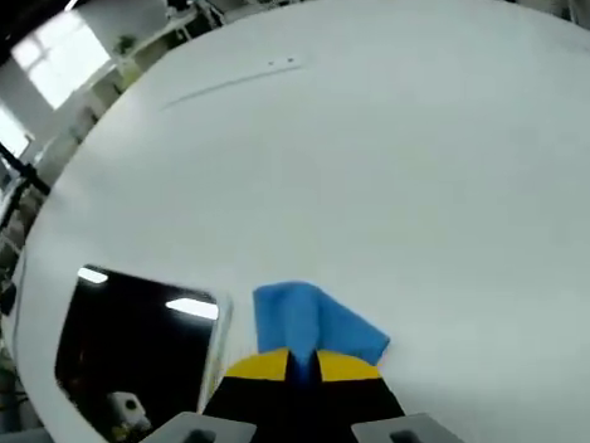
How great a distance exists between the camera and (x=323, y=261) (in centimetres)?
16.6

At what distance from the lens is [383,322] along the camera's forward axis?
13.4 centimetres

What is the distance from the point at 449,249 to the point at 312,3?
0.872 m

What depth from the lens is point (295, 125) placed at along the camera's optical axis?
0.836ft

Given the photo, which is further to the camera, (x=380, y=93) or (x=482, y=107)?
(x=380, y=93)

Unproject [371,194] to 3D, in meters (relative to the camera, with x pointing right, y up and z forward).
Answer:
(0.054, 0.019, 0.182)

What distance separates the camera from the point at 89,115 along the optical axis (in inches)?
134.07

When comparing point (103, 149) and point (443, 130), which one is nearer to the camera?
point (443, 130)

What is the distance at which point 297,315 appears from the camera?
0.388 ft

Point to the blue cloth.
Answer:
[310,319]

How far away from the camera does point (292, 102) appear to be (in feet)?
0.925

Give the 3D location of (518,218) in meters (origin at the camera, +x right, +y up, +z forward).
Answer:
(0.154, 0.004, 0.135)

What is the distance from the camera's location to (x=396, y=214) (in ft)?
0.550

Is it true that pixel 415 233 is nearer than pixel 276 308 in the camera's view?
No

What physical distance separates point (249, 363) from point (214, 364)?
0.074 meters

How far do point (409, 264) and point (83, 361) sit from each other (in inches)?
11.81

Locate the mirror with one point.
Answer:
(131,345)

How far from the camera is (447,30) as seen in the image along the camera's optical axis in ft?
1.030

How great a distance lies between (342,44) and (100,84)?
4767 millimetres
